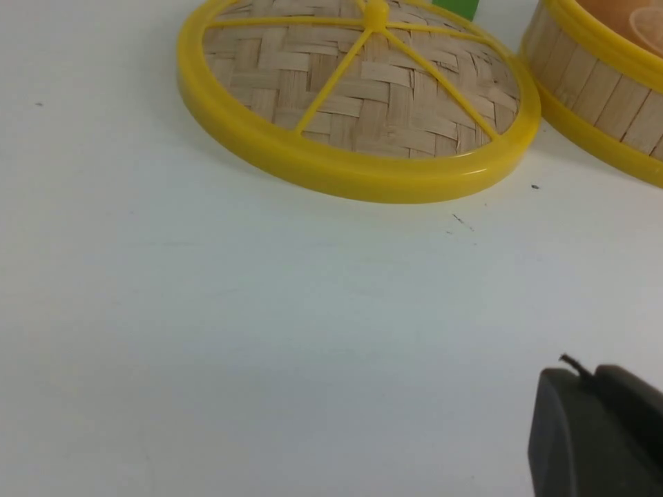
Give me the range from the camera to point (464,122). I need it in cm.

I'd estimate 34.4 cm.

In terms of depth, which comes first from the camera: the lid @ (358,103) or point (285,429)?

That's point (285,429).

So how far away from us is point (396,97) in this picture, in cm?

Depth: 33.8 cm.

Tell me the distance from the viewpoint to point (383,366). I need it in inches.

Close to 9.7 in.

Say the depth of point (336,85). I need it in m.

Estimated at 0.336 m.

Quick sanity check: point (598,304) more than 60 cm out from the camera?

No

